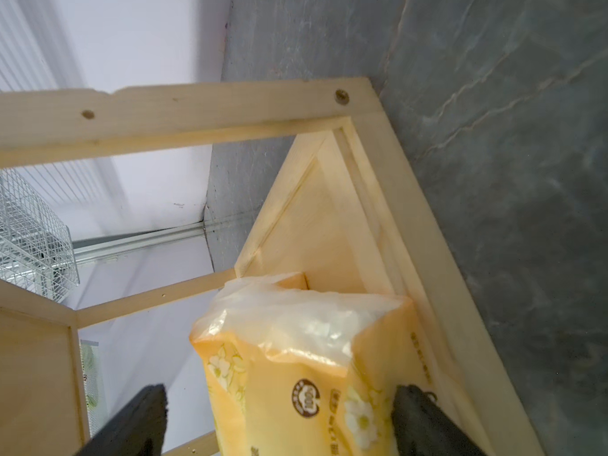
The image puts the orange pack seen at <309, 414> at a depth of 100 mm.
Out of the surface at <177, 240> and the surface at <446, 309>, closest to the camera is the surface at <446, 309>.
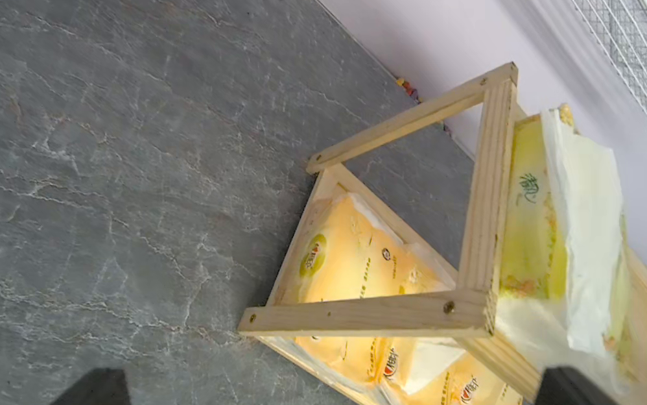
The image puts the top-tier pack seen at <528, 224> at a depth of 225 mm.
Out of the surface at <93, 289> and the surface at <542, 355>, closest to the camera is the surface at <542, 355>.
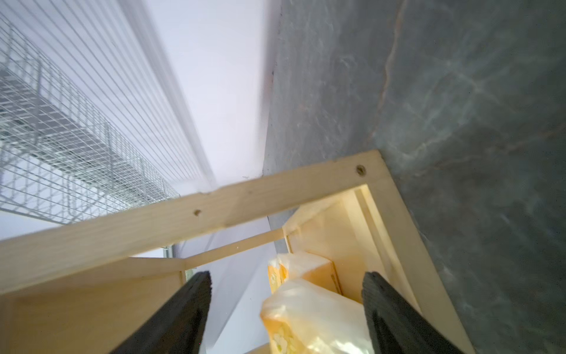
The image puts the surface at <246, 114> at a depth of 418 mm.
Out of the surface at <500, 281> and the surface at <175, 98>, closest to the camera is the surface at <500, 281>.
